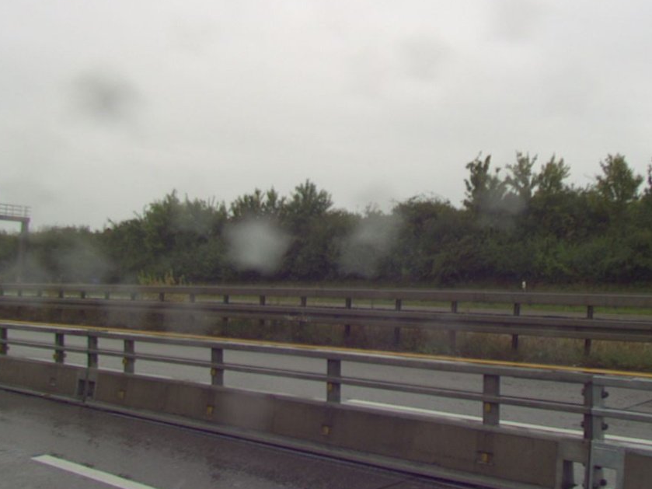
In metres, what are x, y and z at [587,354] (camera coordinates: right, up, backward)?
(4.35, -1.79, -12.78)

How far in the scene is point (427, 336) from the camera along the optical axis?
15.7 m

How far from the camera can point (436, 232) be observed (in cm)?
4489

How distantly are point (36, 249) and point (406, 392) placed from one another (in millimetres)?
73011

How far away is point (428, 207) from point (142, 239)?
28.7 metres

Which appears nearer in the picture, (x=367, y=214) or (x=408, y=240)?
(x=408, y=240)

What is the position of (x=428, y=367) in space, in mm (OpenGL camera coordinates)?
(1666, -1927, -12438)

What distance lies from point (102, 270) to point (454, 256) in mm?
34816

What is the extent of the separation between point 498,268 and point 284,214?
62.6 ft

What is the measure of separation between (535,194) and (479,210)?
3.40 m

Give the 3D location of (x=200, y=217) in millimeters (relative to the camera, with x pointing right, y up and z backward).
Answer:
(-9950, 2077, -62136)

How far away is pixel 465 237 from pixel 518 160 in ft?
17.1

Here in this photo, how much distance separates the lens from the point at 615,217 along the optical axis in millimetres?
39888

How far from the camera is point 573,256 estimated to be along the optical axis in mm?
39646

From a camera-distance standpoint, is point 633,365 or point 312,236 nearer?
point 633,365

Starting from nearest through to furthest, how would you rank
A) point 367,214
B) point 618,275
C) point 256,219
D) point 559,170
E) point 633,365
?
point 633,365
point 618,275
point 559,170
point 367,214
point 256,219

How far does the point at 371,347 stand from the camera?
51.2 feet

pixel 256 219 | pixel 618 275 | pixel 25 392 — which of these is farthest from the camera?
pixel 256 219

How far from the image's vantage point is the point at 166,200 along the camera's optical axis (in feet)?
213

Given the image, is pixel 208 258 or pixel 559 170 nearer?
pixel 559 170

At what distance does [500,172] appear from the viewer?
151 feet

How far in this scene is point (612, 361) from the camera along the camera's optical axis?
12320 millimetres

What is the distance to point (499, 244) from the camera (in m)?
43.1
